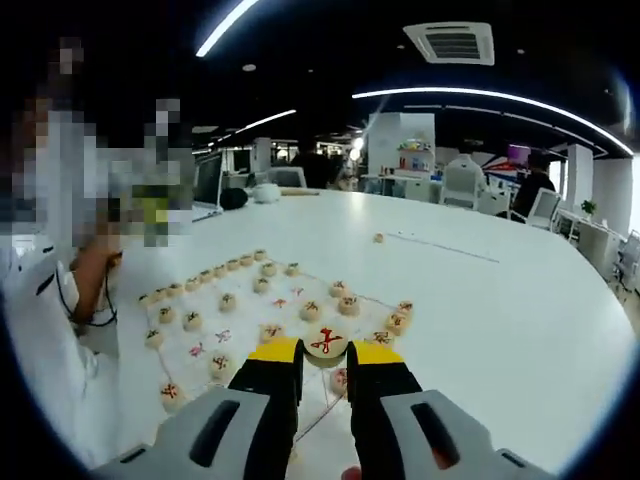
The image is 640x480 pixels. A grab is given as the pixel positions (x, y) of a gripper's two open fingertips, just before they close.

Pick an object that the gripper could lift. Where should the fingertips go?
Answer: [[333, 309], [363, 305]]

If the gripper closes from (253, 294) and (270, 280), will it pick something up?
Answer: Yes

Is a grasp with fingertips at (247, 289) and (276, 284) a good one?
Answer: Yes

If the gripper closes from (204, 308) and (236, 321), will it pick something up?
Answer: No

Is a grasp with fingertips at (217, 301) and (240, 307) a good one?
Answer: Yes

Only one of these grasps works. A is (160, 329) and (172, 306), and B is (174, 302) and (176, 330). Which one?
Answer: A

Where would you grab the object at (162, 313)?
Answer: [[153, 324], [181, 310]]

